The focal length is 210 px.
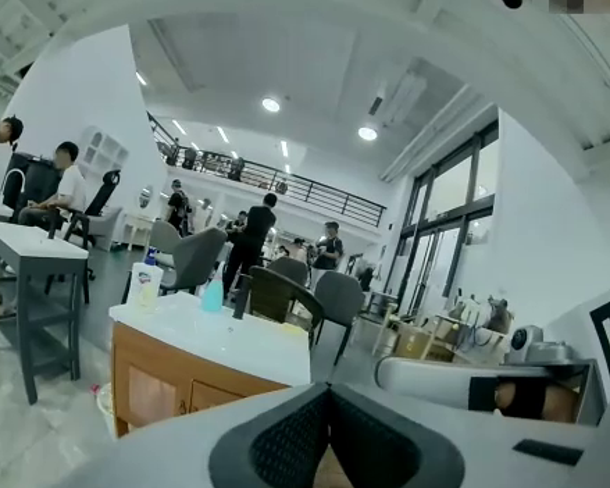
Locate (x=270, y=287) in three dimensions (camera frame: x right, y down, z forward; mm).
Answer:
(-185, 223, 1081)

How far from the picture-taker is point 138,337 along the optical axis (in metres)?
0.470

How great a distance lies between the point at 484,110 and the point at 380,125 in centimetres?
291.2

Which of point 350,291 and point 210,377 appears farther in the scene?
point 350,291

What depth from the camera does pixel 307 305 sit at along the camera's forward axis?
108.6 cm

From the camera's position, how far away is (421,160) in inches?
193.15

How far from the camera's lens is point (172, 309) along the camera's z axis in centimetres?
65.6

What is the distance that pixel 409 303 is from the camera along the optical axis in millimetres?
3972

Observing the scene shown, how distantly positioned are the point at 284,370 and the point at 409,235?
538.0cm

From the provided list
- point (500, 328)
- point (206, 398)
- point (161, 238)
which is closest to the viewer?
point (206, 398)

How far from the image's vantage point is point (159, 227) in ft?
5.559

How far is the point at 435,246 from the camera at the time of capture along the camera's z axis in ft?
12.442

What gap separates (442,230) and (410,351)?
284.8cm

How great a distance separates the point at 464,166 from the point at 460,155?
45.8 centimetres

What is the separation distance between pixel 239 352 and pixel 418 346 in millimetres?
2155

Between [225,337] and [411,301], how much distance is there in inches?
165.02

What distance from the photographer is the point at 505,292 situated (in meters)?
1.668

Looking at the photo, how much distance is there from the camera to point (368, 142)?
5889 mm

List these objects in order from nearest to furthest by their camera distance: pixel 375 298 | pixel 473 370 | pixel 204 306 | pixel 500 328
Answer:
1. pixel 473 370
2. pixel 204 306
3. pixel 500 328
4. pixel 375 298

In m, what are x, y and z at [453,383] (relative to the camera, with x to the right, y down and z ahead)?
(0.081, 0.074, 0.082)

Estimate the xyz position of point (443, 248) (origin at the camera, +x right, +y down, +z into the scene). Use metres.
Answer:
(2.651, 0.009, 3.534)

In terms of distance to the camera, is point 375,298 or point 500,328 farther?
point 375,298

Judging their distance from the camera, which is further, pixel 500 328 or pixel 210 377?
pixel 500 328
